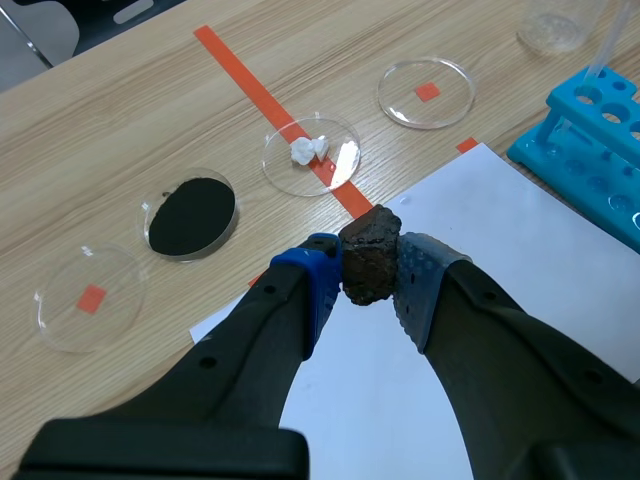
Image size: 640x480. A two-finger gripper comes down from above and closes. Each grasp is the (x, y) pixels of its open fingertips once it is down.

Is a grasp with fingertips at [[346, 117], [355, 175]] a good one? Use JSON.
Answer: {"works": false, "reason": "misses"}

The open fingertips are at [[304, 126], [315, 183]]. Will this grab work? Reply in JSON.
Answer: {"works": true}

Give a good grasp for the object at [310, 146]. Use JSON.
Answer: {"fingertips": [[308, 134], [312, 174]]}

